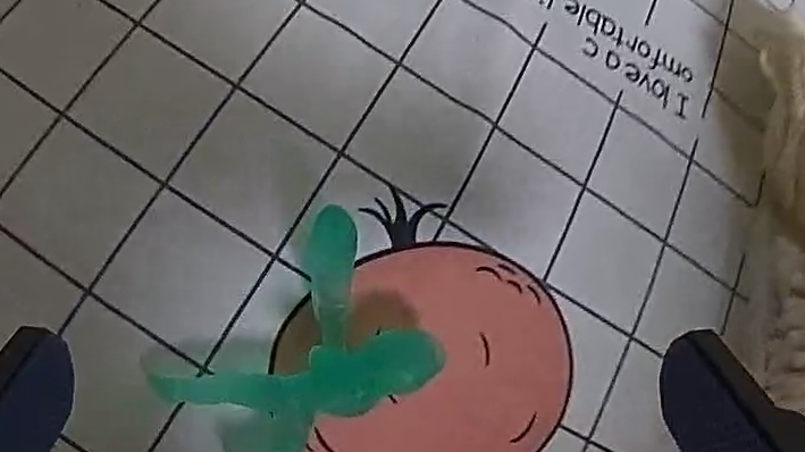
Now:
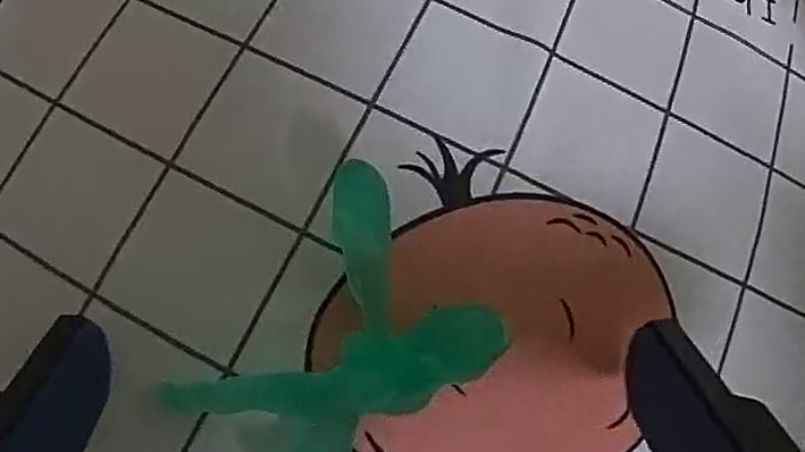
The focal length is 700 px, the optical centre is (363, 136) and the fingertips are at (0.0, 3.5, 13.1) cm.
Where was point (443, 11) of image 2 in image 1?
[408, 78]
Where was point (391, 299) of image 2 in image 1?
[347, 321]
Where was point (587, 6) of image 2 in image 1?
[529, 87]
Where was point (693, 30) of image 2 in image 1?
[614, 117]
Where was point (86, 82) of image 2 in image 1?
[91, 98]
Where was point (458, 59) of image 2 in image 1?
[416, 121]
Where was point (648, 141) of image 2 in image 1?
[565, 209]
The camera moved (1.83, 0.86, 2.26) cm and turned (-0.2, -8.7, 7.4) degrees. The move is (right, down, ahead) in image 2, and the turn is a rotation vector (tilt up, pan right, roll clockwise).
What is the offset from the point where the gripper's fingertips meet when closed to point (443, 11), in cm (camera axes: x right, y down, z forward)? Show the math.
Same point in image 1: (408, 78)
Lens distortion: small
With the camera's turn undone = (408, 78) rotated by (0.2, 8.7, -7.4) degrees = (508, 62)
Disparity in x = 508 − 443 = 65 px
Pixels from centre = 508 − 363 = 145 px
Depth = (focal length × move right − pixels from centre × move ahead) ÷ disparity = (700 × 1.83 − 145 × 2.26) ÷ 65 = (1281 − 327.7) ÷ 65 = 953.3 ÷ 65 = 14.7 cm
Right of the camera = (x − centre x) × depth ÷ focal length = (443 − 363) × 14.7 ÷ 700 = 1.7 cm
Down from the camera = (y − centre y) × depth ÷ focal length = (11 − 136) × 14.7 ÷ 700 = -2.6 cm
Offset = (right, down, depth) − fingertips = (1.7, -2.6, 14.7) − (0.0, 3.5, 13.1) = (1.7, -6.1, 1.6) cm
If I closed now, would that point be between the fingertips? no
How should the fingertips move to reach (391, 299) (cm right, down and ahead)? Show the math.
Same point in image 1: (347, 321)
Lens distortion: small
With the camera's turn undone = (347, 321) rotated by (0.2, 8.7, -7.4) degrees = (478, 314)
Disparity in x = 478 − 391 = 87 px
Pixels from centre = 478 − 363 = 115 px
Depth = (focal length × move right − pixels from centre × move ahead) ÷ disparity = (700 × 1.83 − 115 × 2.26) ÷ 87 = (1281 − 259.9) ÷ 87 = 1021.1 ÷ 87 = 11.7 cm
Right of the camera = (x − centre x) × depth ÷ focal length = (391 − 363) × 11.7 ÷ 700 = 0.5 cm
Down from the camera = (y − centre y) × depth ÷ focal length = (299 − 136) × 11.7 ÷ 700 = 2.7 cm
Offset = (right, down, depth) − fingertips = (0.5, 2.7, 11.7) − (0.0, 3.5, 13.1) = (0.5, -0.8, -1.4) cm
If I closed now, would that point be between the fingertips? maybe
